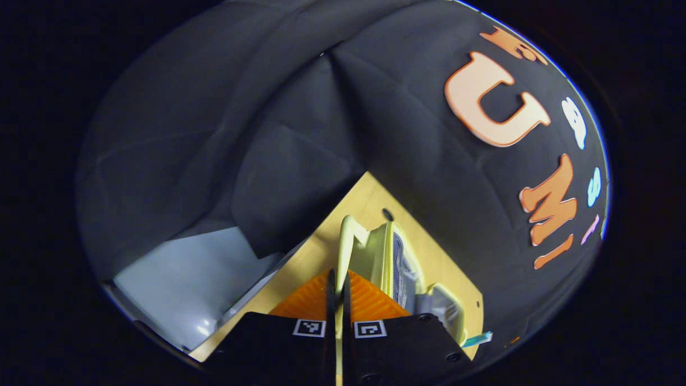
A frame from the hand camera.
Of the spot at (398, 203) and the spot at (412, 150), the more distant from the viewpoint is the spot at (398, 203).
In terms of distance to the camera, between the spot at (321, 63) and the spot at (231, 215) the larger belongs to the spot at (231, 215).
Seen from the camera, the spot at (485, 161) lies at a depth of 43.4 cm.
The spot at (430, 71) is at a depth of 36.4 cm.
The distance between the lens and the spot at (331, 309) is 8.0 cm.
